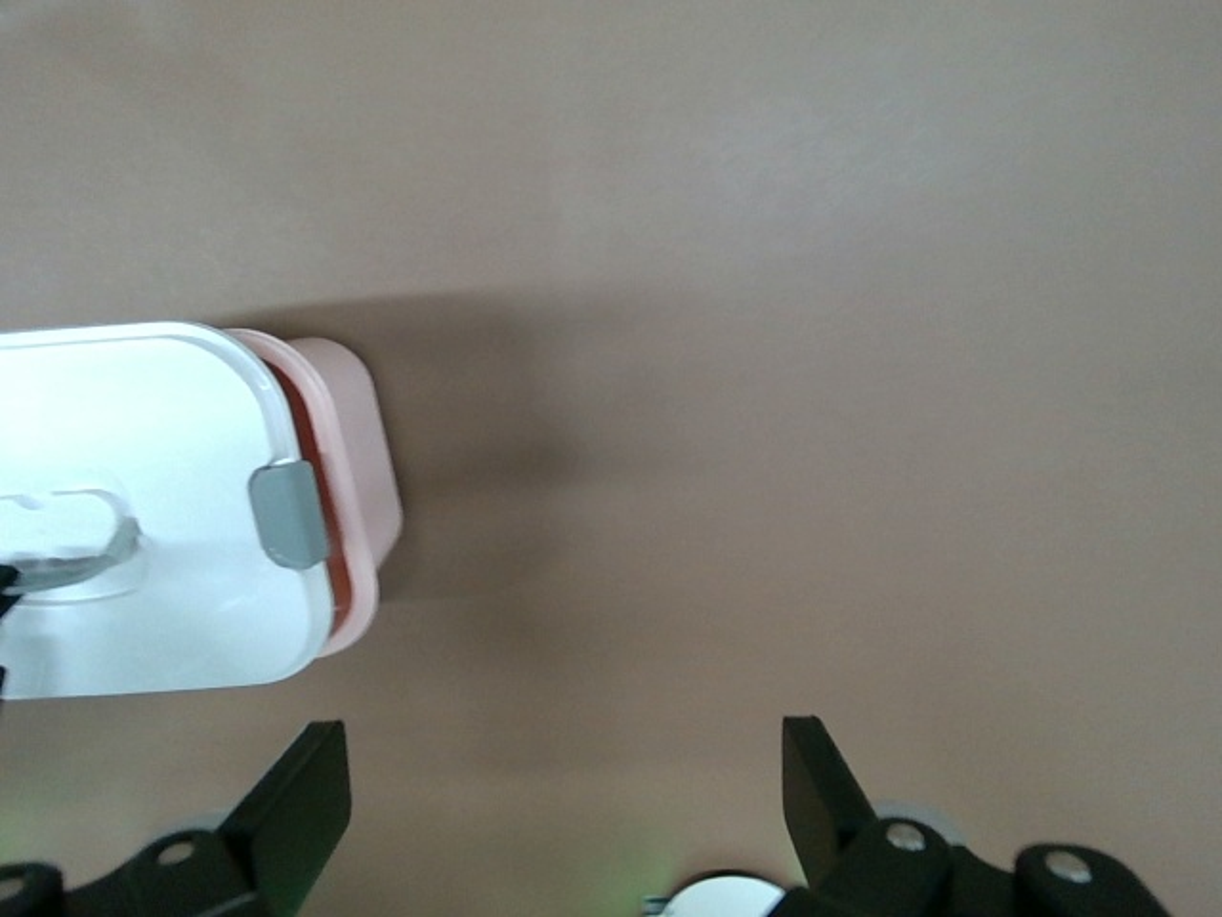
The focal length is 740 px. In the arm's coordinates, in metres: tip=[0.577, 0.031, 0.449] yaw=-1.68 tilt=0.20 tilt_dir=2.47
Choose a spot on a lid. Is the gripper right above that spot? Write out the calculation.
Lid: pixel (163, 535)
Where the gripper would land: (656, 377)
Offset right in the picture ~ -0.289 m
Offset up in the picture ~ -0.062 m
Picture right, in the arm's axes = (cos(yaw), sin(yaw)) = (cos(-1.68), sin(-1.68)) = (-0.109, -0.994)
Picture up, in the arm's axes = (-sin(yaw), cos(yaw)) = (0.994, -0.109)
Move = offset right * picture right + offset up * picture up = -0.289 * (-0.109, -0.994) + (-0.062) * (0.994, -0.109) = (-0.030, 0.294) m
New position = tip + move = (0.577, 0.031) + (-0.030, 0.294) = (0.547, 0.325) m
Length of the move = sqrt((-0.030)**2 + 0.294**2) = 0.296 m
Lined up (within 0.02 m)? 0.296 >= 0.02, so no
